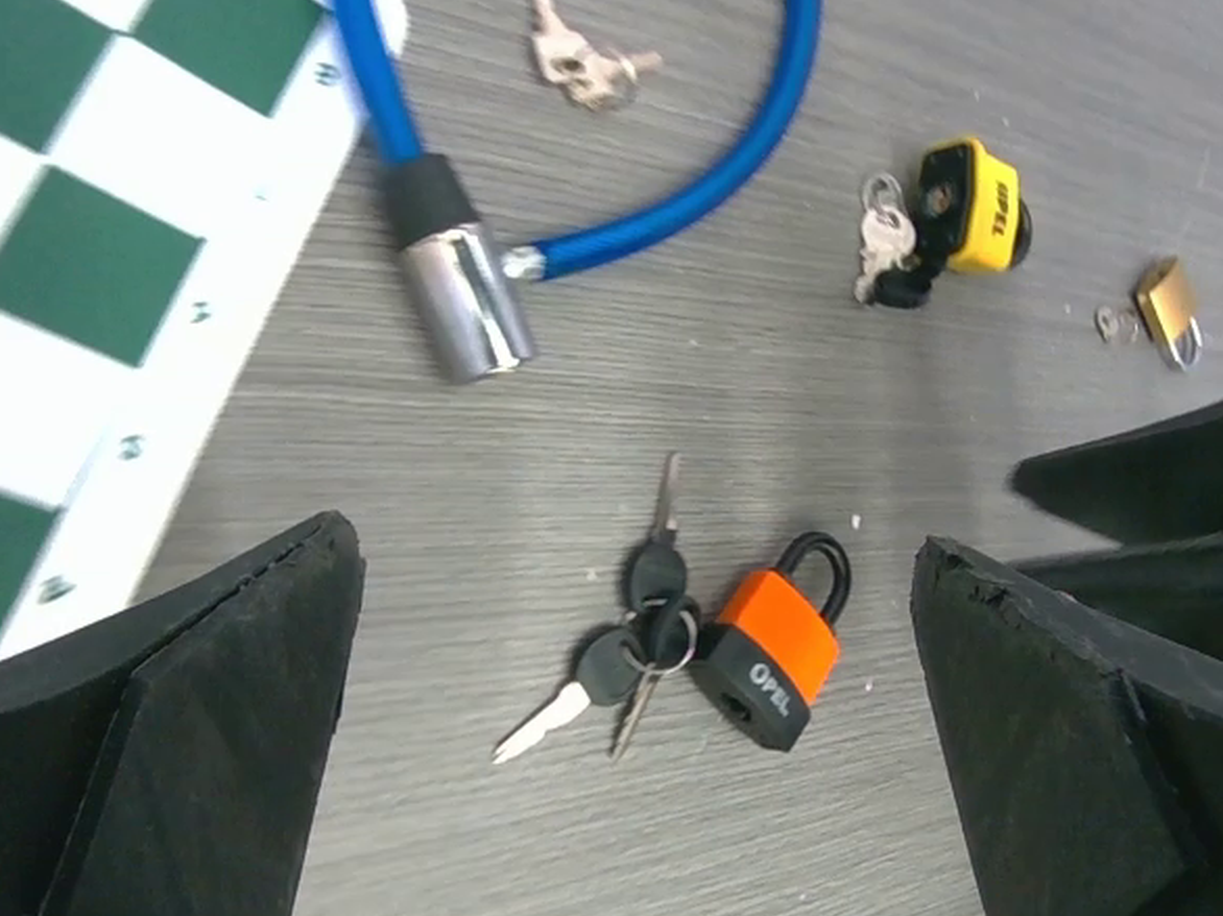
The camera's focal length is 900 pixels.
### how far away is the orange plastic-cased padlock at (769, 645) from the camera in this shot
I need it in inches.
It's roughly 11.4 in from the lens.

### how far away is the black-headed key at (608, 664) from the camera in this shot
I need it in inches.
It's roughly 10.8 in from the lens.

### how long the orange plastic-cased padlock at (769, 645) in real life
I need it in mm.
Probably 73 mm.

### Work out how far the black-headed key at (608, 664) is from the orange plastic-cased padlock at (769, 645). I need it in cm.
Around 5.3 cm.

